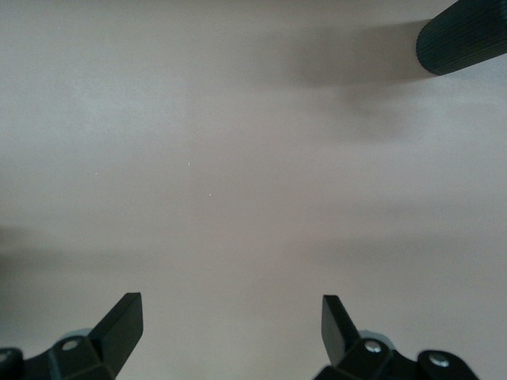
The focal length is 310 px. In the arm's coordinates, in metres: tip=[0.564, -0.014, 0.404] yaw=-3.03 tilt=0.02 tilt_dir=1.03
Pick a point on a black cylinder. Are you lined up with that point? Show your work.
Black cylinder: pixel (467, 35)
Spot straight below the gripper: (249, 195)
Error right in the image: about 0.282 m
Error up in the image: about 0.223 m
Image right, in the arm's axes = (cos(yaw), sin(yaw)) = (cos(-3.03), sin(-3.03)) = (-0.994, -0.111)
Image up, in the arm's axes = (-sin(yaw), cos(yaw)) = (0.111, -0.994)
Move = error right * image right + error up * image up = 0.282 * (-0.994, -0.111) + 0.223 * (0.111, -0.994) = (-0.256, -0.253) m
New position = tip + move = (0.564, -0.014) + (-0.256, -0.253) = (0.308, -0.267) m
Distance to move = sqrt((-0.256)^2 + (-0.253)^2) = 0.360 m
Lined up (within 0.02 m)? 0.360 >= 0.02, so no
